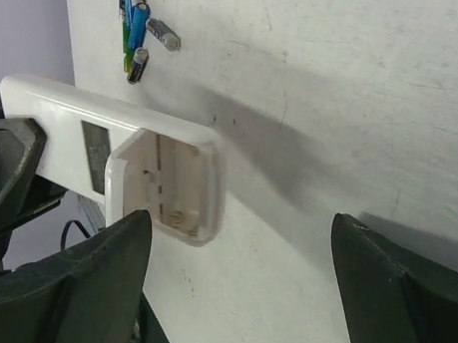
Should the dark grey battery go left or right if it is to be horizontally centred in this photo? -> right
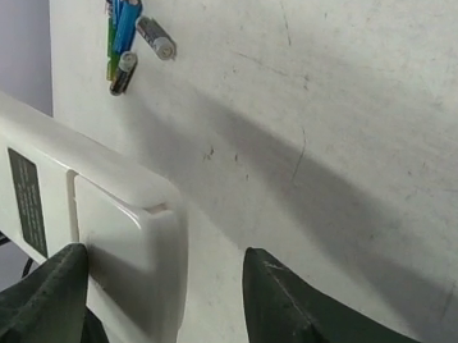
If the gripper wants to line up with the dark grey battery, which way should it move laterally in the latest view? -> left
